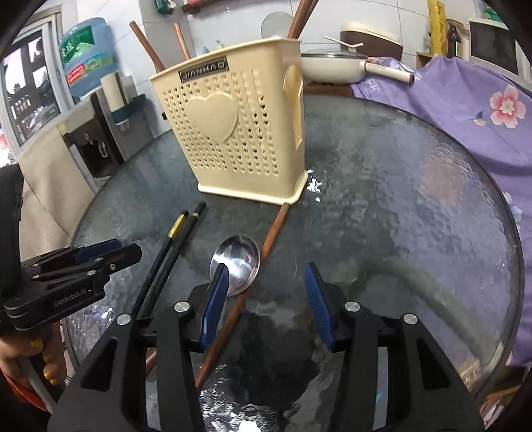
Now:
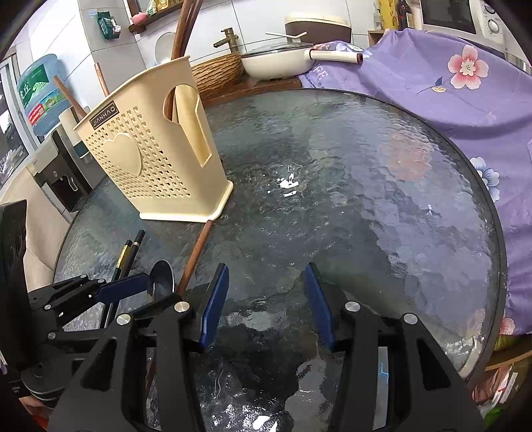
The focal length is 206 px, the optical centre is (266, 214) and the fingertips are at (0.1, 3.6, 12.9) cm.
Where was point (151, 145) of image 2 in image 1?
[257, 112]
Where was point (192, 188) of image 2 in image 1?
[284, 167]
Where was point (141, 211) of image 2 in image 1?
[202, 183]
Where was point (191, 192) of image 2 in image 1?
[280, 171]
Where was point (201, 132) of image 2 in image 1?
[299, 115]
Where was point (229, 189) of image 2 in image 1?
[305, 178]
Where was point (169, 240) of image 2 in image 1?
[234, 217]
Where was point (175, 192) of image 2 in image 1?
[260, 167]
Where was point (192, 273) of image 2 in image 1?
[270, 252]
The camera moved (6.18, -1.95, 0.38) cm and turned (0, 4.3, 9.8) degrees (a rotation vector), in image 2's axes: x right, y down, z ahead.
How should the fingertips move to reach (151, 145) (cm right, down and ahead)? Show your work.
In image 1: (257, 112)
Lens distortion: too large to triangulate
Depth ≈ 14.1 cm
Right of the camera ≈ -9.3 cm
Down from the camera ≈ -5.6 cm
From the fingertips = (right, down, depth) - fingertips = (-9.3, -5.6, 14.1) - (0.1, 3.6, 12.9) = (-9.4, -9.2, 1.2) cm
Would closing now pinch that exact spot? no
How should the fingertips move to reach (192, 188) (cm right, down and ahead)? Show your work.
In image 1: (284, 167)
Lens distortion: small
Without the rotation = (284, 167) rotated by (0, -4.3, -9.8) degrees = (260, 166)
Parallax in x = 260 - 192 = 68 px
Pixels from centre = 260 - 266 = -6 px
Depth = (focal length * move right - pixels from centre * move ahead) / parallax = (206 * 6.18 - (-6) * 0.38) / 68 = (1273.08 - (-2.28)) / 68 = 1275.36 / 68 = 18.8 cm
Right of the camera ≈ -7.0 cm
Down from the camera ≈ -2.4 cm
From the fingertips = (right, down, depth) - fingertips = (-7.0, -2.4, 18.8) - (0.1, 3.6, 12.9) = (-7.1, -6.0, 5.9) cm
Would closing now pinch that exact spot? no
